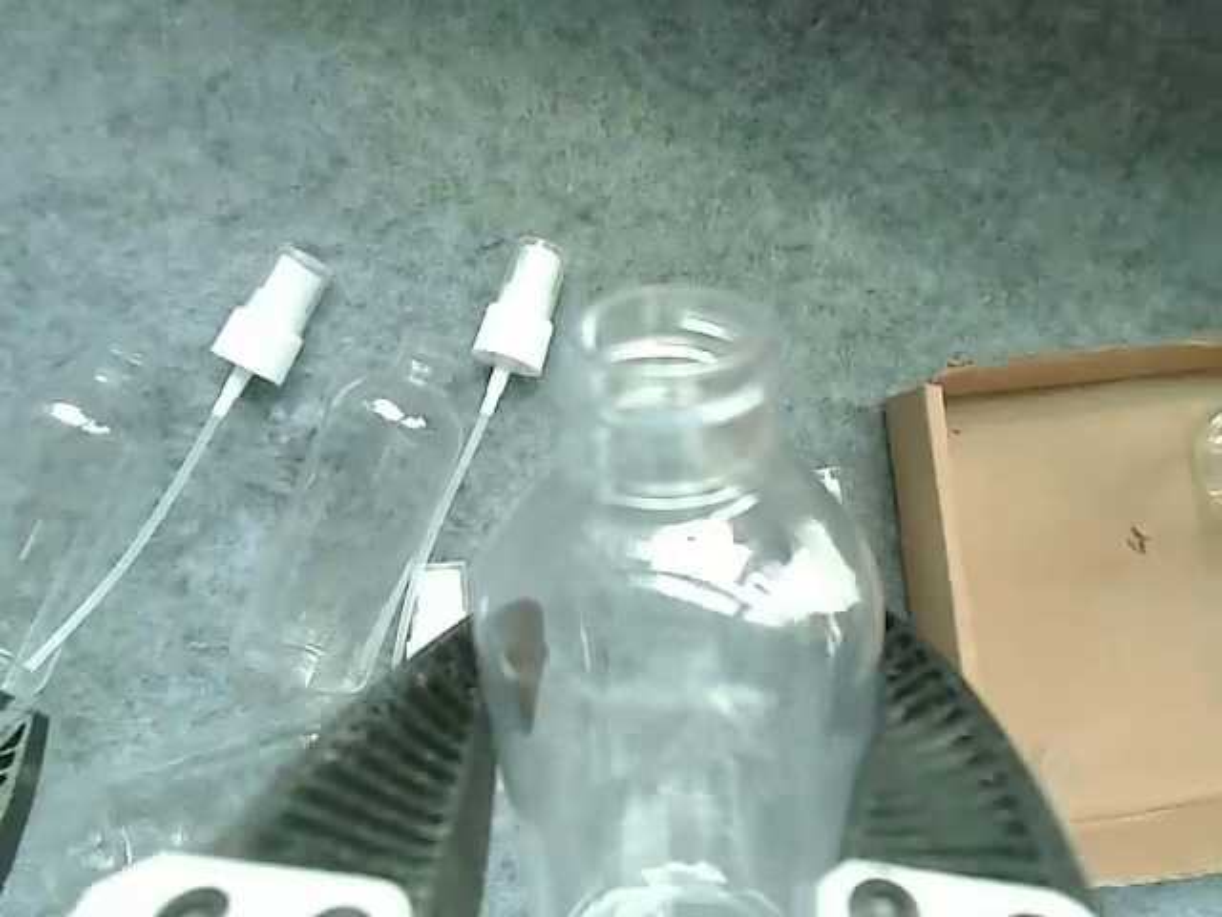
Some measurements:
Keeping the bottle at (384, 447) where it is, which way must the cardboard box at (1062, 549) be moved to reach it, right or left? left
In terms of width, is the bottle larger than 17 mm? yes
